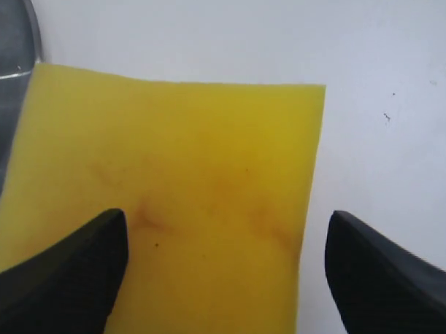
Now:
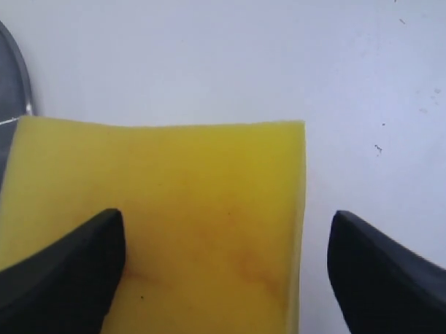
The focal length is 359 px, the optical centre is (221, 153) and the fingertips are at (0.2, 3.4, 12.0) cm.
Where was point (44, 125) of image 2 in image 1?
[60, 74]
